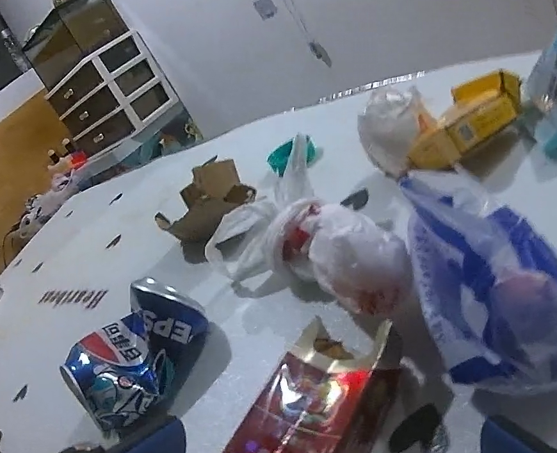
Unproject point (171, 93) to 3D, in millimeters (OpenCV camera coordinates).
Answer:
(-353, -437, 1497)

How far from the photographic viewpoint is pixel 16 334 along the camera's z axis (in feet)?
1.96

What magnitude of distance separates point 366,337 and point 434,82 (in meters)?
0.34

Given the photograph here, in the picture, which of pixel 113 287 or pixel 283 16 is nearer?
pixel 113 287

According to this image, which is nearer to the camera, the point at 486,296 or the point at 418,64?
the point at 486,296

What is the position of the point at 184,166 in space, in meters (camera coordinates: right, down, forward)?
(-0.148, -0.096, 0.734)

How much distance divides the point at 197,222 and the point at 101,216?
0.45 m

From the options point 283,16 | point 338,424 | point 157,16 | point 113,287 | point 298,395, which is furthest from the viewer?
point 157,16

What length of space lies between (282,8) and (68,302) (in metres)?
0.90

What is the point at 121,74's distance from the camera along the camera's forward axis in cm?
136.5

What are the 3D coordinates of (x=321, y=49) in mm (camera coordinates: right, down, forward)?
(97, -454, 1160)

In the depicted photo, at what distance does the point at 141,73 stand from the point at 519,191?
4.523 ft

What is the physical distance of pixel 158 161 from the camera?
0.87 meters

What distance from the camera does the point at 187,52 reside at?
4.514 feet

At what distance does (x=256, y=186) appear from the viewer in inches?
19.76

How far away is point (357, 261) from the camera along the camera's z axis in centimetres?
20.8

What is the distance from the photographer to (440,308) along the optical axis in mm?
175

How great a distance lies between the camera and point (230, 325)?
0.32 meters

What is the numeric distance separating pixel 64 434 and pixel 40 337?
233 mm

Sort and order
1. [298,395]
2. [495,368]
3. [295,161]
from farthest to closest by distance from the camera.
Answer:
[295,161] → [298,395] → [495,368]

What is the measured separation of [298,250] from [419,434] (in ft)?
0.45

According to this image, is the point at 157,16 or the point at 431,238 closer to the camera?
the point at 431,238

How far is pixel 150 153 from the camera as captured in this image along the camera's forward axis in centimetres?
143.3
